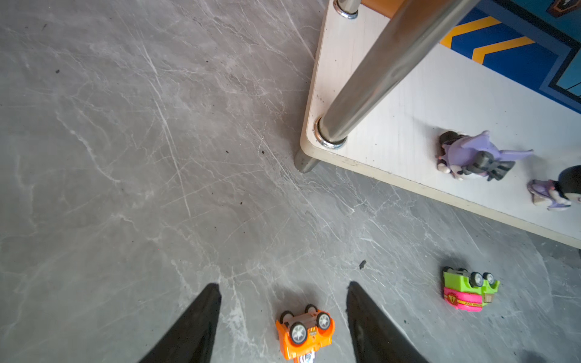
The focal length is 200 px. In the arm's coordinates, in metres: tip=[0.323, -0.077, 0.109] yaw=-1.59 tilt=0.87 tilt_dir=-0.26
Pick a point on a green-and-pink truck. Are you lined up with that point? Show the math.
Green-and-pink truck: at (468, 289)
Going straight down, the gripper lands at: (251, 279)
Gap right in the picture ≈ 0.221 m
Gap up in the picture ≈ -0.013 m
Picture right, in the arm's axes = (cos(yaw), sin(yaw)) = (cos(-1.59), sin(-1.59)) = (-0.019, -1.000)
Picture up, in the arm's axes = (-sin(yaw), cos(yaw)) = (1.000, -0.019)
Move = gap right × picture right + gap up × picture up = 0.221 × (-0.019, -1.000) + (-0.013) × (1.000, -0.019) = (-0.017, -0.221) m
Goal = tip + move = (0.323, -0.077) + (-0.017, -0.221) = (0.306, -0.298) m
Distance to move = √((-0.017)² + (-0.221)²) = 0.222 m
Lined up (within 0.02 m)? 0.222 ≥ 0.02, so no
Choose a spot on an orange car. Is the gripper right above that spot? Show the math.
Orange car: at (304, 333)
Going straight down, the gripper lands at: (251, 279)
Gap right in the picture ≈ 0.038 m
Gap up in the picture ≈ -0.033 m
Picture right, in the arm's axes = (cos(yaw), sin(yaw)) = (cos(-1.59), sin(-1.59)) = (-0.019, -1.000)
Picture up, in the arm's axes = (-sin(yaw), cos(yaw)) = (1.000, -0.019)
Move = gap right × picture right + gap up × picture up = 0.038 × (-0.019, -1.000) + (-0.033) × (1.000, -0.019) = (-0.034, -0.037) m
Goal = tip + move = (0.323, -0.077) + (-0.034, -0.037) = (0.289, -0.114) m
Distance to move = √((-0.034)² + (-0.037)²) = 0.050 m
Lined up (within 0.02 m)? 0.050 ≥ 0.02, so no
